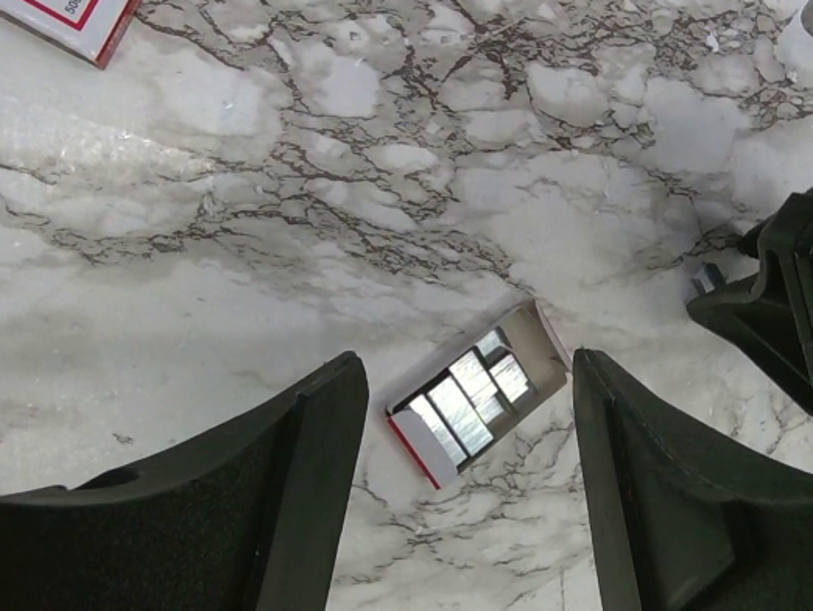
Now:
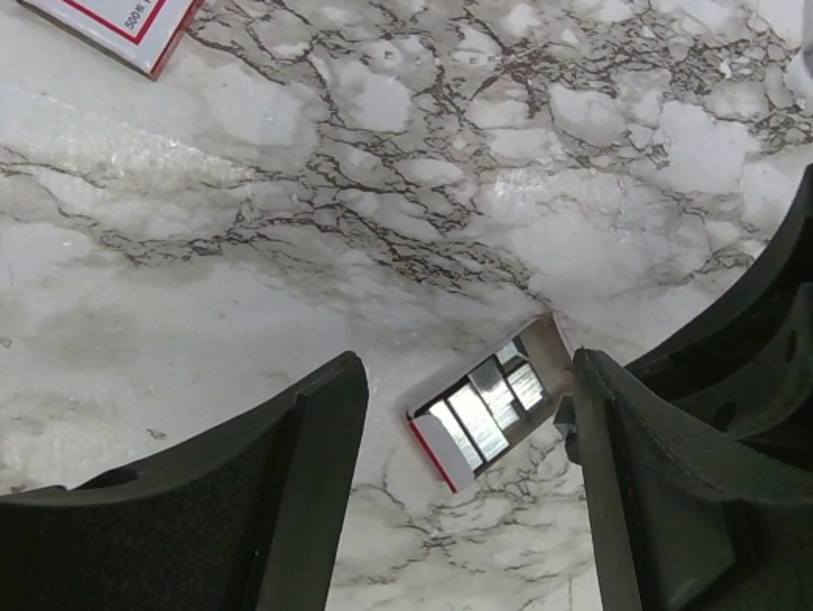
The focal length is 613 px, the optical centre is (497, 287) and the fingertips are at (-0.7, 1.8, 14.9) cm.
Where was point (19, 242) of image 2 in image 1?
out of view
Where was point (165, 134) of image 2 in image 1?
[117, 126]
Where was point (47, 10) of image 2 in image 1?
out of view
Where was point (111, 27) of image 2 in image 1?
[50, 12]
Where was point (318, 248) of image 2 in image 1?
[286, 241]
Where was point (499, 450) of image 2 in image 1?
[483, 443]
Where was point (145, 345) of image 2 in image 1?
[106, 347]
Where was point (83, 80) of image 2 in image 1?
[24, 70]
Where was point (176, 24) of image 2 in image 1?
[122, 7]
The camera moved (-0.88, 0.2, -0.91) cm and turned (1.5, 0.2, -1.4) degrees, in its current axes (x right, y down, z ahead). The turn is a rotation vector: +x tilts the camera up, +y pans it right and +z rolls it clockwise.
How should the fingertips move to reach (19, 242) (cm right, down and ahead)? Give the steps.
Same point in image 1: out of view, so can't triangulate
Depth ≈ 18.4 cm
Right of the camera ≈ -14.6 cm
Down from the camera ≈ -1.4 cm
From the fingertips = (right, down, depth) - fingertips = (-14.6, -1.4, 18.4) - (-0.7, 1.8, 14.9) = (-13.9, -3.2, 3.5) cm
Would the fingertips close on that exact spot? no
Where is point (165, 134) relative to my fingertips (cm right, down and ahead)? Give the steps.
Same point in image 1: (117, 126)
Lens distortion: small
Without the rotation = (117, 126) rotated by (-1.5, -0.2, 1.4) degrees = (120, 134)
Parallax in x = 120 - 165 = -45 px
Pixels from centre = 120 - 497 = -377 px
Depth = (focal length * move right - pixels from centre * move ahead) / parallax = (613 * (-0.88) - (-377) * (-0.91)) / (-45) = (-539.44 - 343.07) / (-45) = -882.51 / (-45) = 19.6 cm
Right of the camera = (x - centre x) * depth / focal length = (165 - 497) * 19.6 / 613 = -10.6 cm
Down from the camera = (y - centre y) * depth / focal length = (134 - 287) * 19.6 / 613 = -4.9 cm
From the fingertips = (right, down, depth) - fingertips = (-10.6, -4.9, 19.6) - (-0.7, 1.8, 14.9) = (-9.9, -6.7, 4.7) cm
Would the fingertips close on that exact spot? no
